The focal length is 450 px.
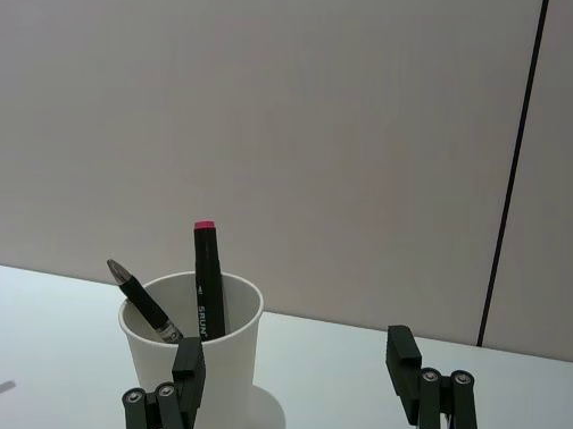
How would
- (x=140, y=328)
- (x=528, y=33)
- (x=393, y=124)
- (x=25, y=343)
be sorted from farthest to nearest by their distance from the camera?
(x=25, y=343)
(x=393, y=124)
(x=528, y=33)
(x=140, y=328)

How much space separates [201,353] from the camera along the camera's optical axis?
0.508 feet

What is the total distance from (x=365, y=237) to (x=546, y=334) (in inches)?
7.19

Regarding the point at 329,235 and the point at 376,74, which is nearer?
the point at 376,74

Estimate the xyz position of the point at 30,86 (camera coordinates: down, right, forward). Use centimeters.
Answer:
(-13.4, -26.8, 46.4)

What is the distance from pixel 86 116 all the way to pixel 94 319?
0.210 meters

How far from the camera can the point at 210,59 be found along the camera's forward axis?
403 millimetres

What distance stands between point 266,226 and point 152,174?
5.15 inches

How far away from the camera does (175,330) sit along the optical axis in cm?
28.4

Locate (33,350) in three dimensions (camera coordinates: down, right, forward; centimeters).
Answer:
(12.5, -23.3, 40.8)

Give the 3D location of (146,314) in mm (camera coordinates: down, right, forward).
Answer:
(61, -86, 272)

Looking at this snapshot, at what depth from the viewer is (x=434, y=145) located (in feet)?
1.224

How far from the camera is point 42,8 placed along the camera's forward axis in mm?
430

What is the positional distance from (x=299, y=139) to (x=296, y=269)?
13.2 cm

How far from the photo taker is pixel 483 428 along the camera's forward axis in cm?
33.6

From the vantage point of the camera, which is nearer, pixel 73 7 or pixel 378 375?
pixel 378 375

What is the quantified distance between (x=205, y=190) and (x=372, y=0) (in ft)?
0.755

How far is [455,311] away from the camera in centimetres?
41.8

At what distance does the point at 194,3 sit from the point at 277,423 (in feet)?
1.165

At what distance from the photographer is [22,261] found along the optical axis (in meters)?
0.552

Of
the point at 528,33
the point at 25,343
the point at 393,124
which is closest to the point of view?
the point at 528,33

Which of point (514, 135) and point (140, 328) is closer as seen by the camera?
point (140, 328)

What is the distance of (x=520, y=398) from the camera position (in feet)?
1.186
